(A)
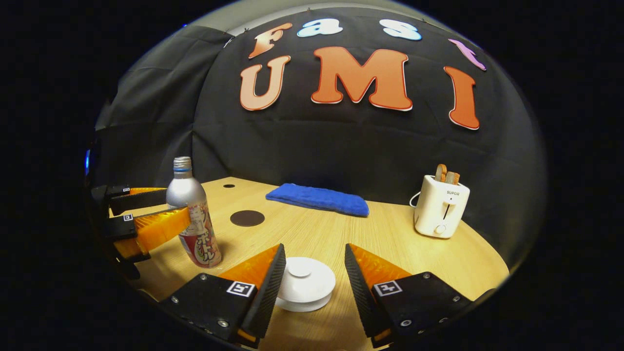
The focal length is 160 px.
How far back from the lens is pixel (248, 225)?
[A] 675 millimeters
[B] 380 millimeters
B
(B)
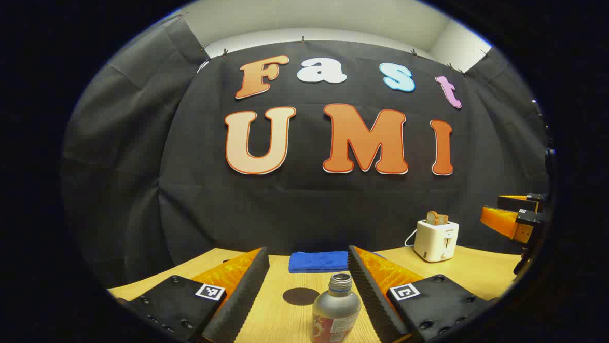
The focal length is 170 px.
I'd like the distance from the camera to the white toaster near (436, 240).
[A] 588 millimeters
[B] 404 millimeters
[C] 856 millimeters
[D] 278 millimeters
B
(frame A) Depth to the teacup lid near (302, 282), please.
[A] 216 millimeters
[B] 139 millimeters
B
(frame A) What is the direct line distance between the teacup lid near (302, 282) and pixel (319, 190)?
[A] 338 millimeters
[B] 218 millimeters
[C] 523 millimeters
C
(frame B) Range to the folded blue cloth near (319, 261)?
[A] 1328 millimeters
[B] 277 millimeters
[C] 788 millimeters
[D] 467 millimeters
D
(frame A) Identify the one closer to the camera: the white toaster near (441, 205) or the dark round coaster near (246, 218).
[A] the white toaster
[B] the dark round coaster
A
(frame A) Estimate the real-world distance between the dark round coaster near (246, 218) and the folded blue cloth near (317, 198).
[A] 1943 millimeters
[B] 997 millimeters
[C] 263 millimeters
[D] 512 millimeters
C
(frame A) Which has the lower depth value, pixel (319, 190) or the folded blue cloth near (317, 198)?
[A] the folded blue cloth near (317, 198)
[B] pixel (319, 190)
A
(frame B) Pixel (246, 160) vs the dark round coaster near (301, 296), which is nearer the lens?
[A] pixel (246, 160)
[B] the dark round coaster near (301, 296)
B
